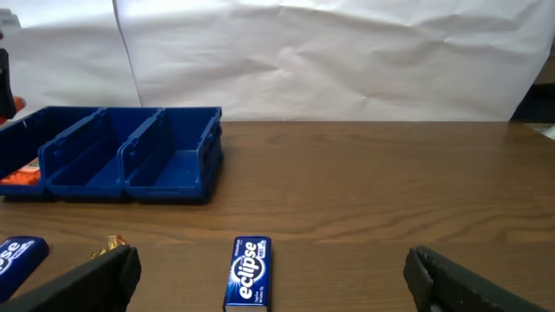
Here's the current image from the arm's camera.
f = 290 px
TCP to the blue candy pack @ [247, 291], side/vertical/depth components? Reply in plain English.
The TCP reaches the blue candy pack @ [247, 291] after a tool-frame translation of 1.0 in to the left, 5.6 in down and 3.4 in forward.
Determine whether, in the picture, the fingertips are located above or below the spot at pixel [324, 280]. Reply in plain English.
In the picture, the fingertips are above the spot at pixel [324, 280].
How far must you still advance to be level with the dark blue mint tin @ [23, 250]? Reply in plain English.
For the fingertips to be even with the dark blue mint tin @ [23, 250], the arm must advance 5.0 in.
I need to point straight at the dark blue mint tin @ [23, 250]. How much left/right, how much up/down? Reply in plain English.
The horizontal and vertical correction to target the dark blue mint tin @ [23, 250] is 10.1 in to the left and 5.5 in down.
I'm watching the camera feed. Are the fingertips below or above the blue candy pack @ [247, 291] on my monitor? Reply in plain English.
In the photo, the fingertips are above the blue candy pack @ [247, 291].
